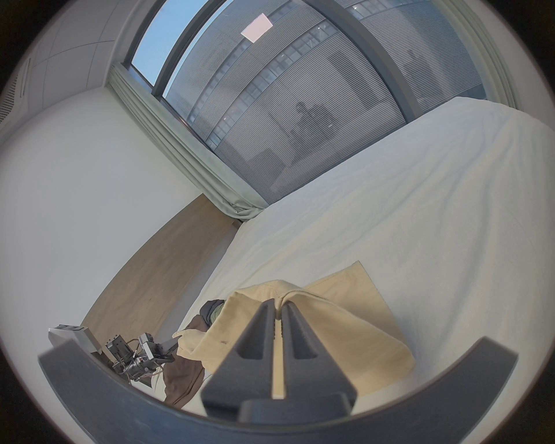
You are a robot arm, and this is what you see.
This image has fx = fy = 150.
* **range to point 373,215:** 371 millimetres
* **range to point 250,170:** 1224 millimetres
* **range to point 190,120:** 1060 millimetres
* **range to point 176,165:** 1129 millimetres
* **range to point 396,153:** 488 millimetres
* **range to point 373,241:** 315 millimetres
